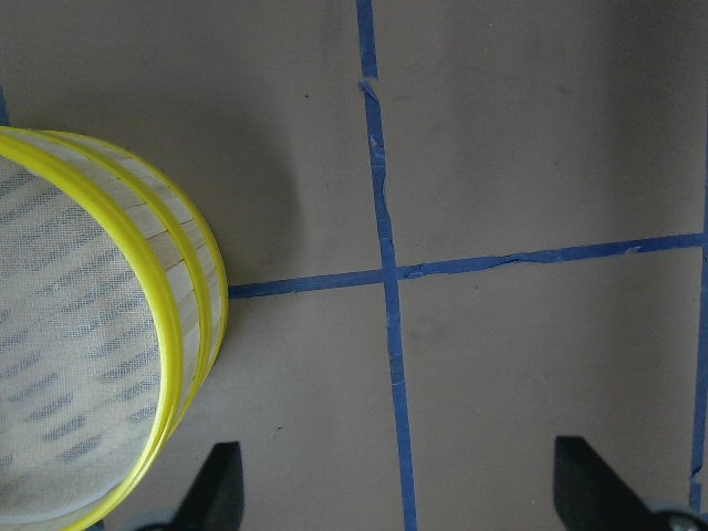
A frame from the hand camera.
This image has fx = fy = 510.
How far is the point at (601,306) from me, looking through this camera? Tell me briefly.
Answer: Somewhere near 37.8 cm.
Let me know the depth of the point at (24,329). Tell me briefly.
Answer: About 27.0 cm from the camera.
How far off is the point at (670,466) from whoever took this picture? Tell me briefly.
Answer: Roughly 41.0 cm.
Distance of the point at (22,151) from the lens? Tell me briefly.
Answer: Approximately 22.0 cm.
